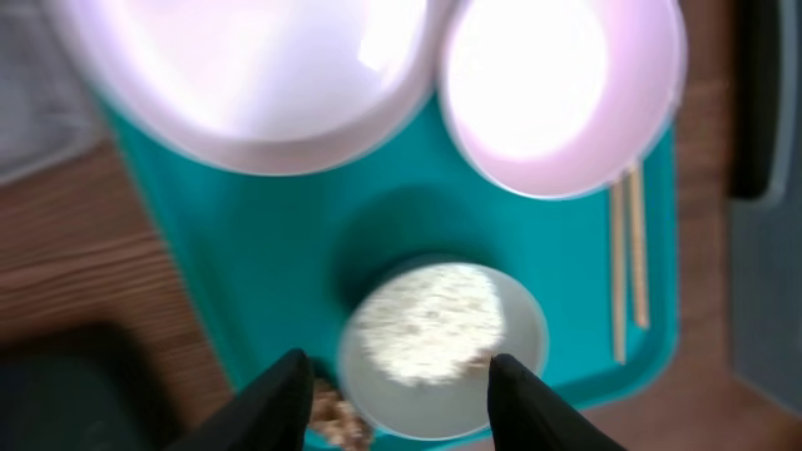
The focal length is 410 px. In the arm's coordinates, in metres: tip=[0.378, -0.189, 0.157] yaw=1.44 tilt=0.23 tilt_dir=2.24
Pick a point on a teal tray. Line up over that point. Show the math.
Teal tray: at (285, 243)
Spot straight below the gripper: (358, 205)
Error right in the picture ≈ -0.045 m
Error up in the picture ≈ -0.024 m
Picture right, in the arm's axes = (cos(yaw), sin(yaw)) = (cos(1.44), sin(1.44)) = (0.130, 0.991)
Picture up, in the arm's axes = (-sin(yaw), cos(yaw)) = (-0.991, 0.130)
Move = error right * picture right + error up * picture up = -0.045 * (0.130, 0.991) + (-0.024) * (-0.991, 0.130) = (0.018, -0.048) m
Target = tip + move = (0.378, -0.189) + (0.018, -0.048) = (0.396, -0.237) m
Length of the move = sqrt(0.018^2 + (-0.048)^2) = 0.051 m
Lined up already (within 0.02 m)? 0.051 >= 0.02, so no
